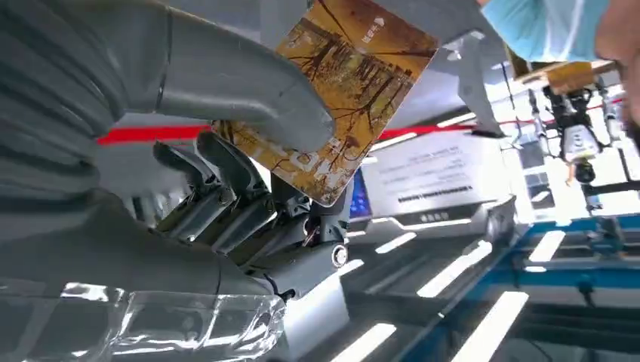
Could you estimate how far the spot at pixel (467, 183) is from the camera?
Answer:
674 cm
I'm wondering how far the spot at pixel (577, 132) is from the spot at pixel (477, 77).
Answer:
126 cm
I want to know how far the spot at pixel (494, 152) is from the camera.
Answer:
644 cm
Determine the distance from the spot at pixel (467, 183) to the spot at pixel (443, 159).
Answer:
70 cm
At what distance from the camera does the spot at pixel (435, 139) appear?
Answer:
696 cm
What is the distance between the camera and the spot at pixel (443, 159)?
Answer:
693 cm
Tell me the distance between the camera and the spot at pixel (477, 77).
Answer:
308 cm
